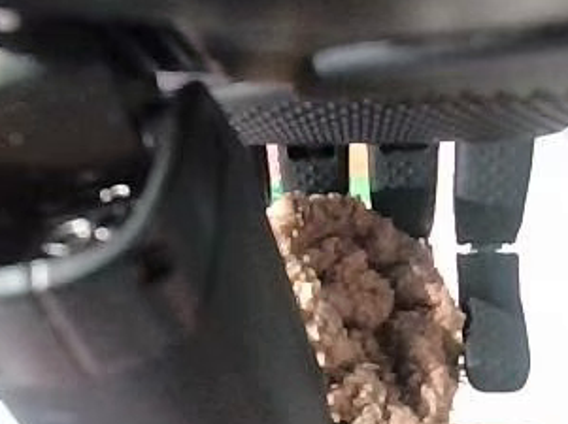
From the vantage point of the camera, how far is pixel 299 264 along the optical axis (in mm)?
121

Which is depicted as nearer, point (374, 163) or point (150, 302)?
point (150, 302)

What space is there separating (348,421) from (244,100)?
6.1 cm

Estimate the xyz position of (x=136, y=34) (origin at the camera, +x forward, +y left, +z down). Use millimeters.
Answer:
(56, 13, -16)

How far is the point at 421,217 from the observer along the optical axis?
5.44 inches

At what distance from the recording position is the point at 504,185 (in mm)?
125

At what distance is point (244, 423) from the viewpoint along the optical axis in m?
0.062

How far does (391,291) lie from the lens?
12.2 cm

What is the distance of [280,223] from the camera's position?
0.408ft

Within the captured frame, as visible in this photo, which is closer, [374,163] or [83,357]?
[83,357]

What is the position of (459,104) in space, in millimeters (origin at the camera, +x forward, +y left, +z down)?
(75, -23, -14)

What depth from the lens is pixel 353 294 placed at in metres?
0.119

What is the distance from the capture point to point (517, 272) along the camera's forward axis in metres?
0.129

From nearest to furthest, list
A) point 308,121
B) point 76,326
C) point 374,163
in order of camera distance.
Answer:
point 76,326
point 308,121
point 374,163

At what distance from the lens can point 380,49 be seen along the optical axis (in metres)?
0.056

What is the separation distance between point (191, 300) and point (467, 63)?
35 mm

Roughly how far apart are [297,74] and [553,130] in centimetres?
4.5

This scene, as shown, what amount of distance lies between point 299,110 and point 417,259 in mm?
63

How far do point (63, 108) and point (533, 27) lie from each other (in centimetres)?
4.3

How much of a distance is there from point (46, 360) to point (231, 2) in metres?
0.036

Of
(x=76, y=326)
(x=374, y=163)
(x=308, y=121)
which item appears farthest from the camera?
(x=374, y=163)

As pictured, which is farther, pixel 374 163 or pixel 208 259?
pixel 374 163

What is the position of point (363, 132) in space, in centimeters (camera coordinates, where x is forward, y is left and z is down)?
(8.6, -1.2, -1.2)
